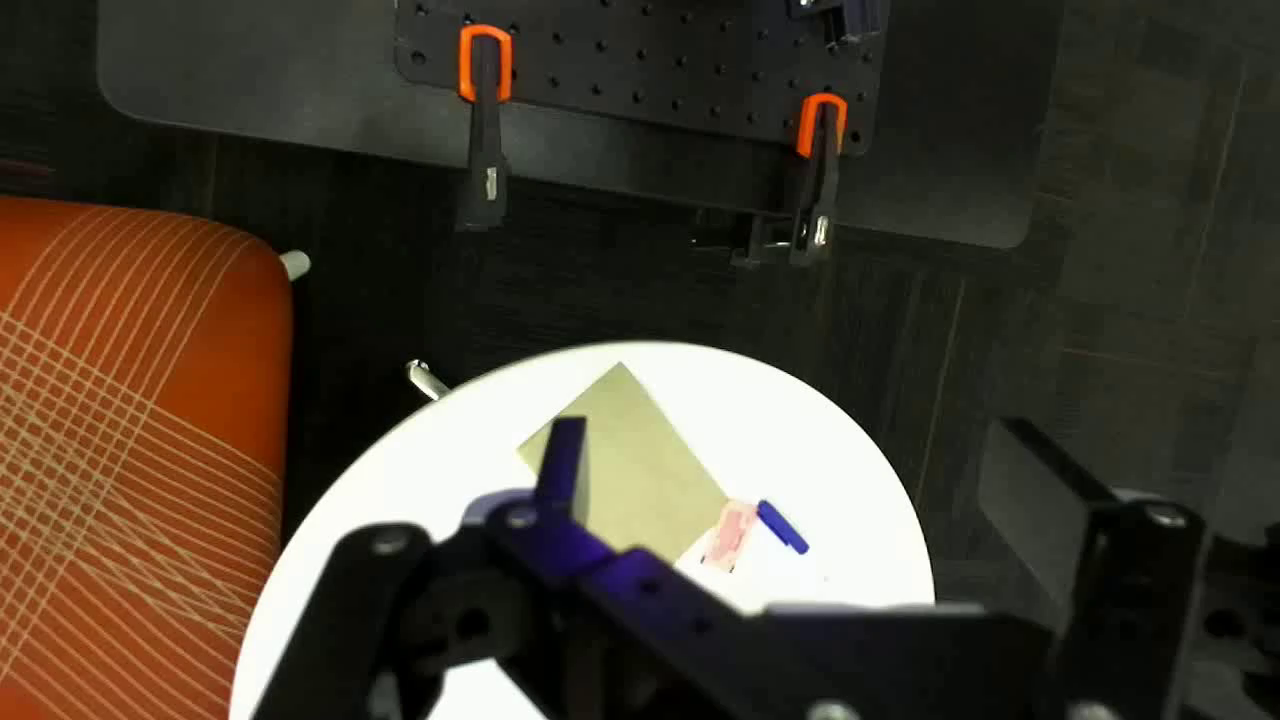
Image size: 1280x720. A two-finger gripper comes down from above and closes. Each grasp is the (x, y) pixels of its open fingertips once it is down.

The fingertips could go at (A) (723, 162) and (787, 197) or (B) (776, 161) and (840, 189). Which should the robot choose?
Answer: B

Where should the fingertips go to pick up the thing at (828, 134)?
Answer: [[765, 173], [848, 197]]

